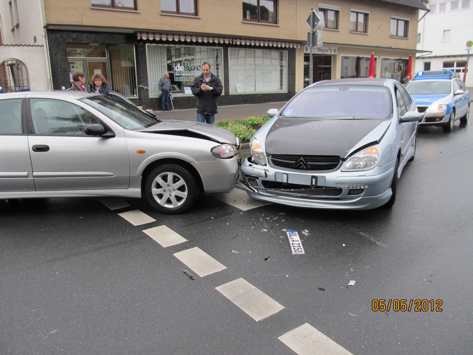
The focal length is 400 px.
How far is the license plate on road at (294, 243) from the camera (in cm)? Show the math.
Endpoints: (291, 229), (298, 254)
Physical span ≈ 26.9 cm
Span in pixels = sqrt((298 - 291)^2 + (254 - 229)^2) = 26 px
Depth = focal length * physical span / span in pixels = 400 * 26.9 / 26 = 413.8 cm
